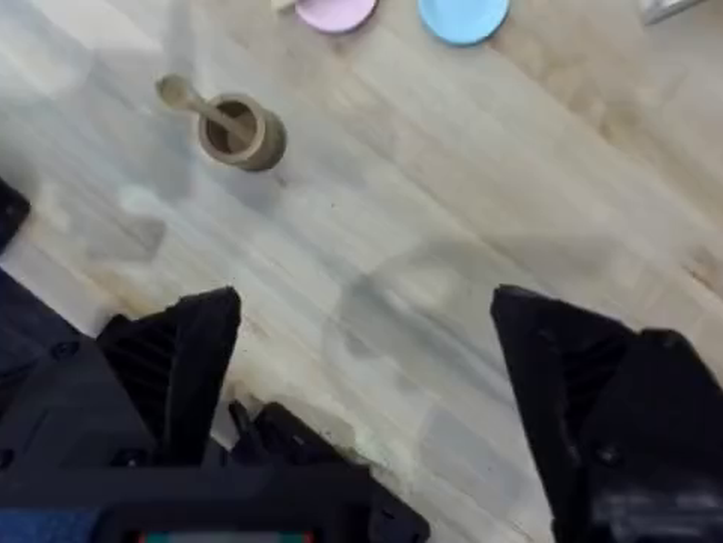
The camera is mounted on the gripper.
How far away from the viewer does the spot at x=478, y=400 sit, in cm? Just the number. 52.5
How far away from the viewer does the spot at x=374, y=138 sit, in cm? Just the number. 50.1
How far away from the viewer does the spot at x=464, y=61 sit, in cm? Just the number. 48.7
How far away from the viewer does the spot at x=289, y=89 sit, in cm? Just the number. 50.1
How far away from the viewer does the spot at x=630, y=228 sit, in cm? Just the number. 49.6
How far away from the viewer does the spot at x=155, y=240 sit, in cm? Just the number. 52.6
